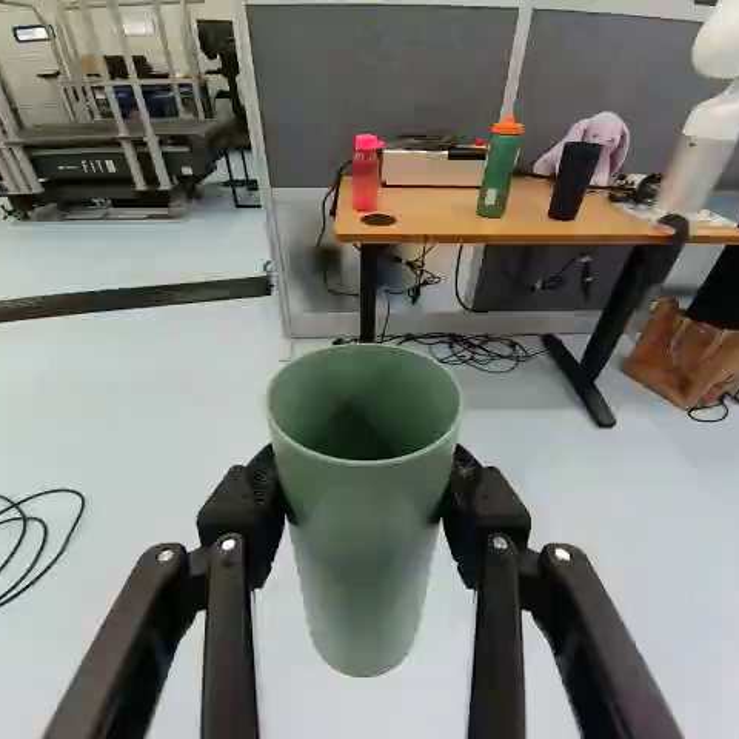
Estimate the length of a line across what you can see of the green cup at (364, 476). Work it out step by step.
True size ≈ 17.0 cm
Edge pixels: (364, 345), (364, 676)
Size in the image = 676 − 345 = 331 px
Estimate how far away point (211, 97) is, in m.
5.214
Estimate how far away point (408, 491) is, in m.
0.126
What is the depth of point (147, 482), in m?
1.105
